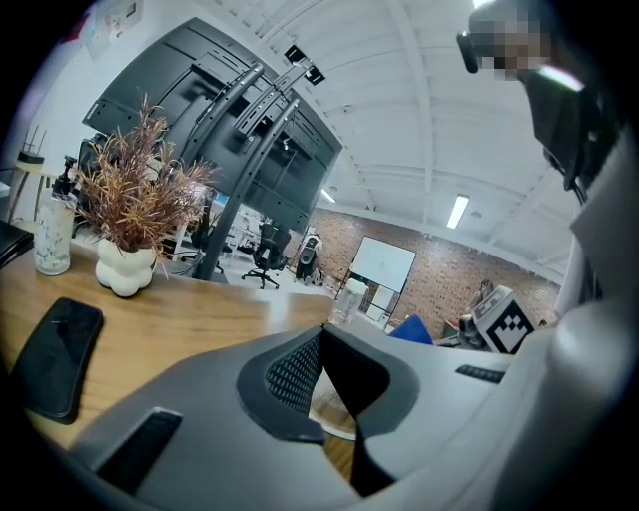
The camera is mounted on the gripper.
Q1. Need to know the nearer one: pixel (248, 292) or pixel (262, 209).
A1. pixel (248, 292)

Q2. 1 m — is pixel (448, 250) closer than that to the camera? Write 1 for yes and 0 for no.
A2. 0

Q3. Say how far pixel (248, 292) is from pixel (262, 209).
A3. 0.38 m

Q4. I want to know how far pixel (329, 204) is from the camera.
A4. 4.50 m

